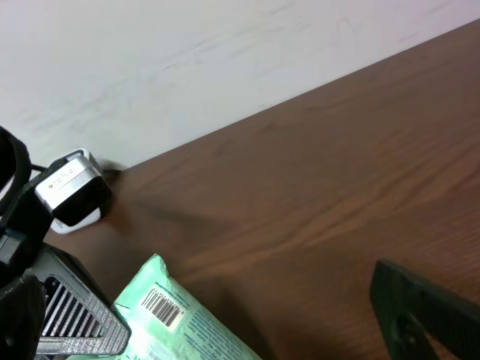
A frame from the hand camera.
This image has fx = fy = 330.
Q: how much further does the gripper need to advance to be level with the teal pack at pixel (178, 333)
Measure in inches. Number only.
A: 2.6
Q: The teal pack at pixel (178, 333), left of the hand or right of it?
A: left
